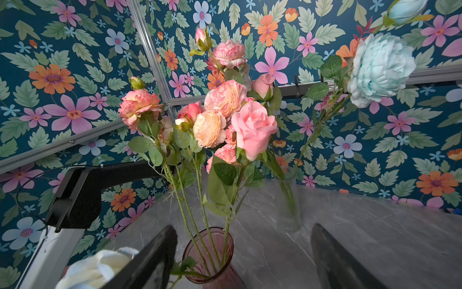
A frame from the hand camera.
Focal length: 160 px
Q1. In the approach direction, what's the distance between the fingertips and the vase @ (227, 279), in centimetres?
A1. about 9.9 cm

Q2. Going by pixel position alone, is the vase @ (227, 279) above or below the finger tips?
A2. below

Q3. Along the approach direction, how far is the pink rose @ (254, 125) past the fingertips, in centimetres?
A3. about 10.0 cm

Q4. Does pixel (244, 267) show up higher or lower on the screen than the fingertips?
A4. lower

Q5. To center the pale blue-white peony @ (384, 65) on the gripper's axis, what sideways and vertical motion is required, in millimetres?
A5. 161 mm right / 77 mm up

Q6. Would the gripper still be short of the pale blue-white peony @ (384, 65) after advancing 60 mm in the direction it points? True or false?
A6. true

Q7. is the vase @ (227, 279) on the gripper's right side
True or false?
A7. false

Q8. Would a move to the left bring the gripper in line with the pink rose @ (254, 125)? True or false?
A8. false

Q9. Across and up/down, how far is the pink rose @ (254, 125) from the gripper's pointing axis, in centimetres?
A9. 1.6 cm right / 2.4 cm up

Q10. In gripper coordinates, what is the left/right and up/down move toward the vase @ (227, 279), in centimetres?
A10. 2.3 cm left / 26.0 cm down

